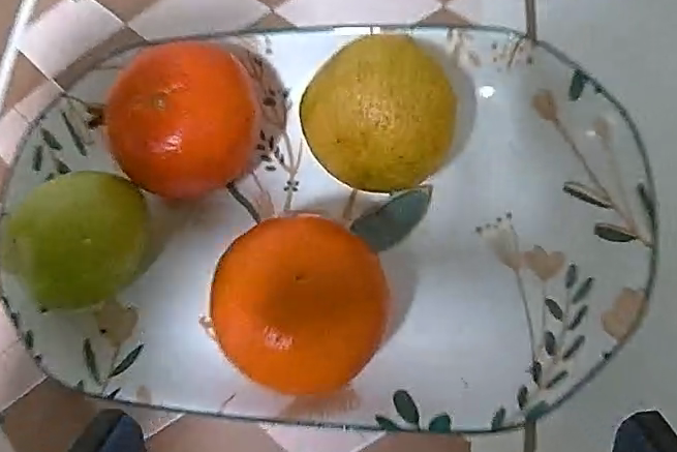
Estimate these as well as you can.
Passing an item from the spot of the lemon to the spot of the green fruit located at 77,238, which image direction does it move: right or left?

Left

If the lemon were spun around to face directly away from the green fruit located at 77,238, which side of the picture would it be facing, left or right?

Right

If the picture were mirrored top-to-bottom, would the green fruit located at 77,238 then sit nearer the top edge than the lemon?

Yes

